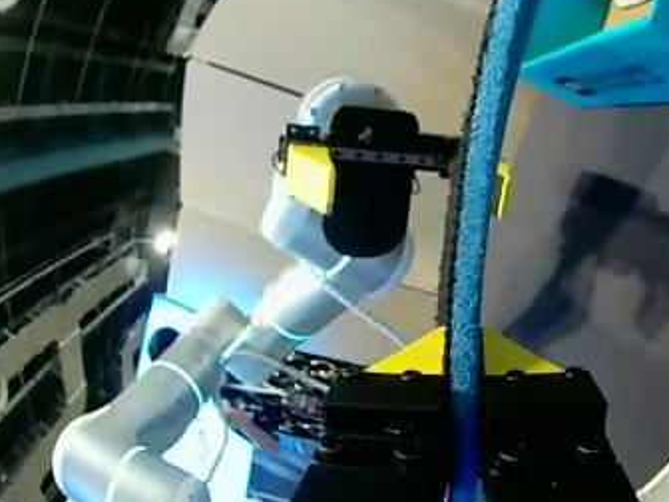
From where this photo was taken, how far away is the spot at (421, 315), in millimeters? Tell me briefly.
The range from the camera to the spot at (421, 315) is 2097 mm.
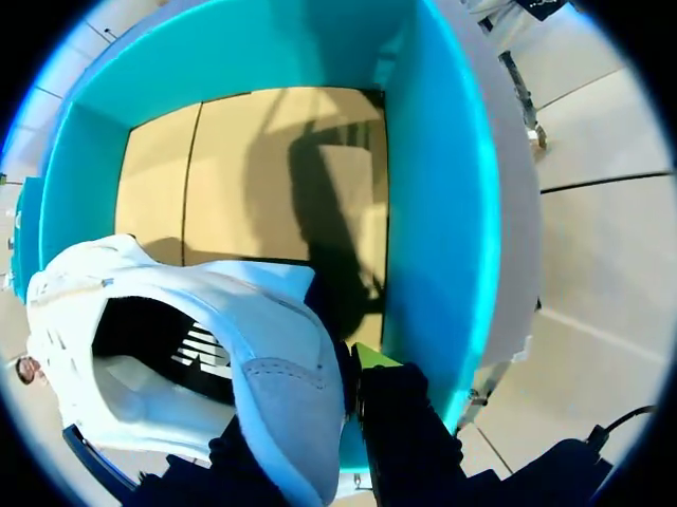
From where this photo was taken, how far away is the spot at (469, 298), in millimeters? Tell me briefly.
The range from the camera to the spot at (469, 298) is 77 mm.
